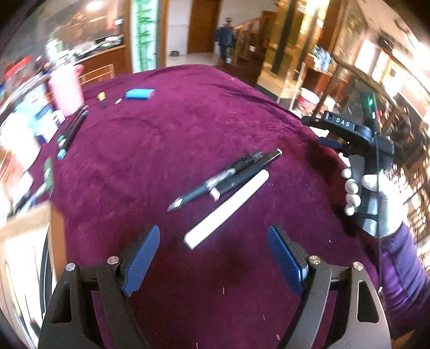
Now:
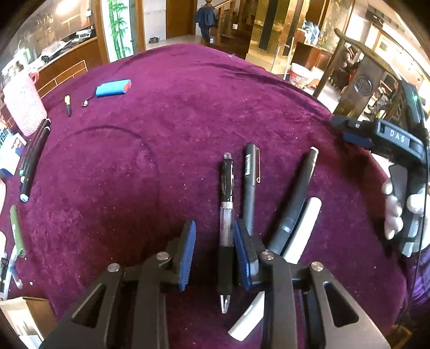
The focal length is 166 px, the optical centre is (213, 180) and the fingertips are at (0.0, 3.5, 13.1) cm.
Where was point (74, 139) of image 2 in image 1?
[109, 122]
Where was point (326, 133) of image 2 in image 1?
[296, 140]
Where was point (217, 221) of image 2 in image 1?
[197, 181]
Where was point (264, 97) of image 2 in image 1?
[249, 111]
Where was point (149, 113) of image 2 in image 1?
[166, 114]
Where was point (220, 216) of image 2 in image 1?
[199, 178]
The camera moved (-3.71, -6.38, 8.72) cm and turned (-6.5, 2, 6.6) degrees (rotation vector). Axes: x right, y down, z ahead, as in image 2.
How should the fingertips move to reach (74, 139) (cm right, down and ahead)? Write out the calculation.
Same point in image 1: (109, 122)
Lens distortion: noticeable, but triangulation still works here
Corrected for the turn = (109, 122) rotated by (6.5, -2, -6.6) degrees = (88, 112)
Parallax in y = 112 - 139 = -27 px
Pixels from centre = 112 - 180 = -68 px
Depth = (focal length * move down - pixels from centre * move ahead) / parallax = (166 * (-6.38) - (-68) * 8.72) / (-27) = (-1059.08 - (-592.96)) / (-27) = -466.12 / (-27) = 17.3 cm
Right of the camera: about -20.6 cm
Down from the camera: about -6.0 cm
Offset = (right, down, depth) - fingertips = (-20.6, -6.0, 17.3) - (0.0, 3.5, 13.1) = (-20.6, -9.5, 4.2) cm
Would the fingertips close on that exact spot? no
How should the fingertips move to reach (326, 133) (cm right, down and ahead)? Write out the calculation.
Same point in image 1: (296, 140)
Lens distortion: too large to triangulate
Depth: about 22.1 cm
Right of the camera: about 18.7 cm
Down from the camera: about -7.8 cm
Offset = (right, down, depth) - fingertips = (18.7, -7.8, 22.1) - (0.0, 3.5, 13.1) = (18.7, -11.3, 9.0) cm
Would the fingertips close on that exact spot? no
